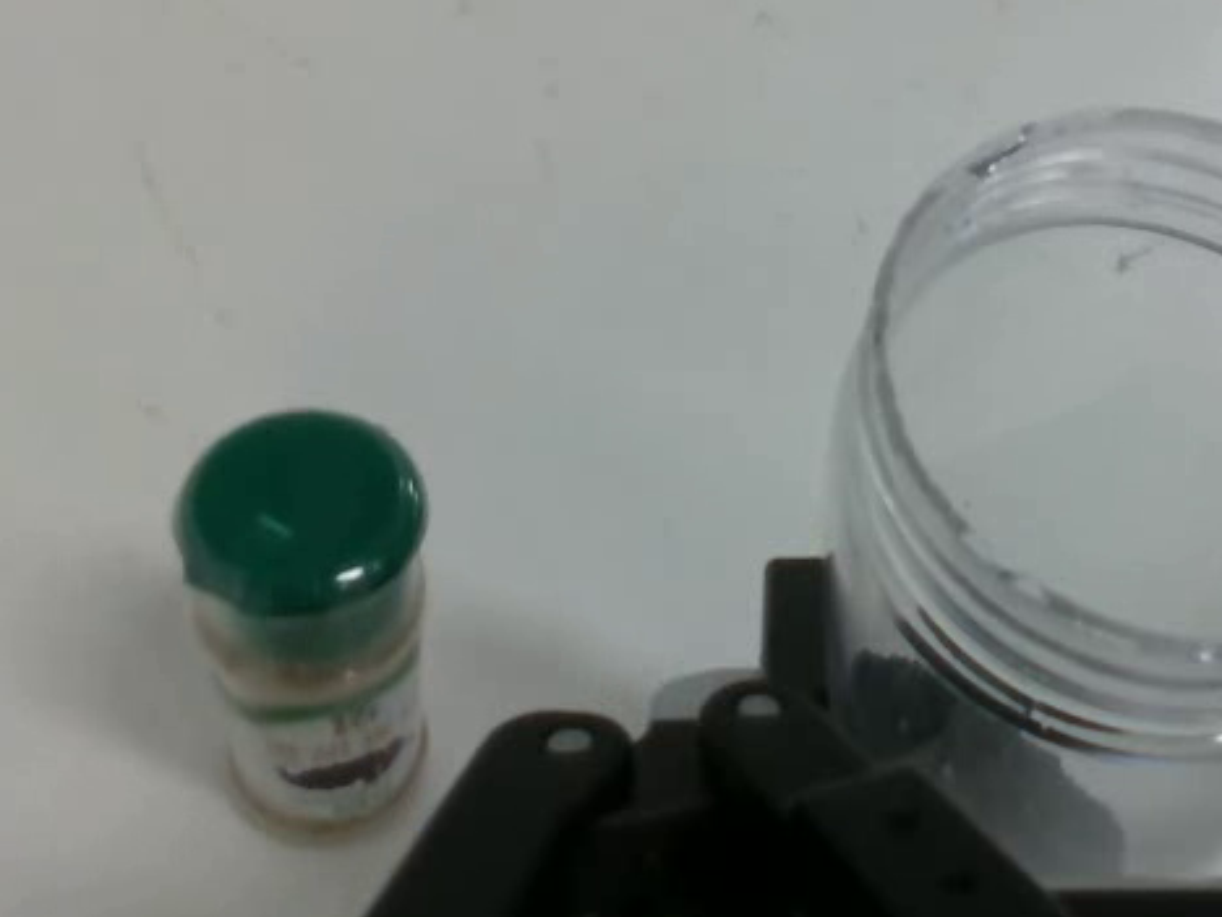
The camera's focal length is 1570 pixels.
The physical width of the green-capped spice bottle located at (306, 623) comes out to 3.6cm.
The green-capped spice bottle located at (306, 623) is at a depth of 24.4cm.
